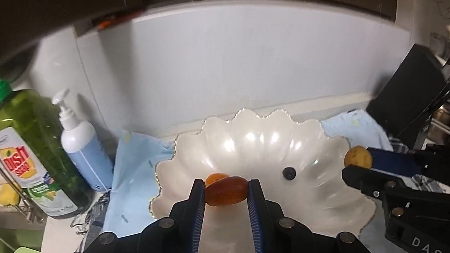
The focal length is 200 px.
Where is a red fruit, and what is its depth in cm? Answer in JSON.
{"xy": [227, 195], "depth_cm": 11.7}
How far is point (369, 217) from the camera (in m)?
0.17
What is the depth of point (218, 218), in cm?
25.8
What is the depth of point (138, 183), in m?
0.31
